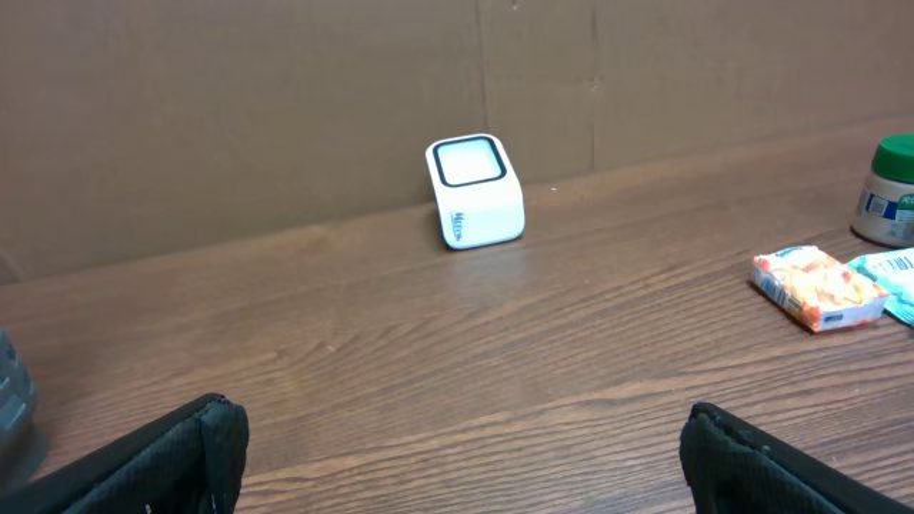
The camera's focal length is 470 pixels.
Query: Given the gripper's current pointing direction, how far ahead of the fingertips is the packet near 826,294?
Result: 8.4 in
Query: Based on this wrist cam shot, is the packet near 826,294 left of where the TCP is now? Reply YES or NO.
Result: NO
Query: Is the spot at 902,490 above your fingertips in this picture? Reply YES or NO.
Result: NO
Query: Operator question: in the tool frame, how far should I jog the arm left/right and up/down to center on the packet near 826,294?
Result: right: 10.4 in, down: 3.8 in
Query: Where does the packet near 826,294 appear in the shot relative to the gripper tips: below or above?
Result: above
